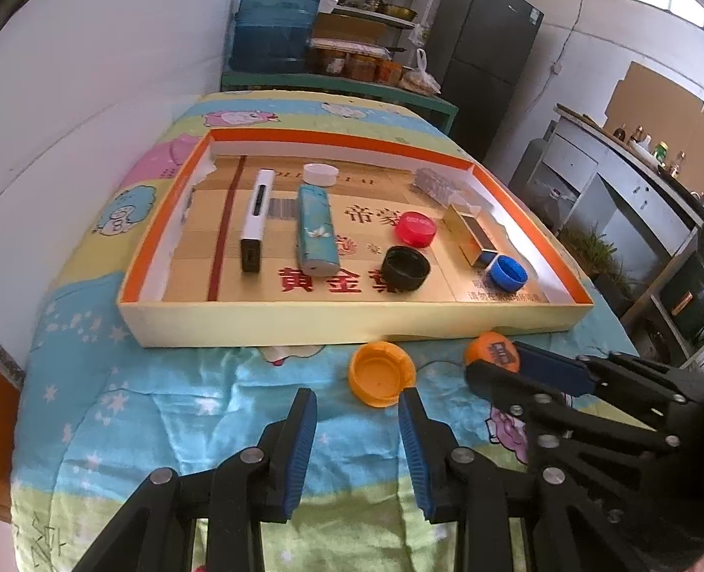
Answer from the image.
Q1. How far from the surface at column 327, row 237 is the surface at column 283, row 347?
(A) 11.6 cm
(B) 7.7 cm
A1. B

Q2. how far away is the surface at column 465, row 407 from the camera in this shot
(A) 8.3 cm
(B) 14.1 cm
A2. B

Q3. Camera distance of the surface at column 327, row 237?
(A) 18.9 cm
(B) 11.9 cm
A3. A

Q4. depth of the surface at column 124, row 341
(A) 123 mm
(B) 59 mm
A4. A

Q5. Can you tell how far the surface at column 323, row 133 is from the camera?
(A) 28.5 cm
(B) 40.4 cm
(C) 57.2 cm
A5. A

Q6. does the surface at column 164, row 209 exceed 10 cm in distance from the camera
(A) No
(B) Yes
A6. B

